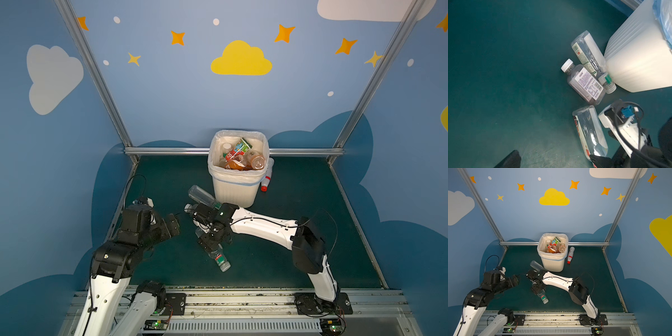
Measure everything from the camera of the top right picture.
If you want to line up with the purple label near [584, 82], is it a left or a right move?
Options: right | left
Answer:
right
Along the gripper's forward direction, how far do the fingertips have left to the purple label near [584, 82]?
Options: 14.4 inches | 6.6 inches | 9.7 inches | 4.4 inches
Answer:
9.7 inches
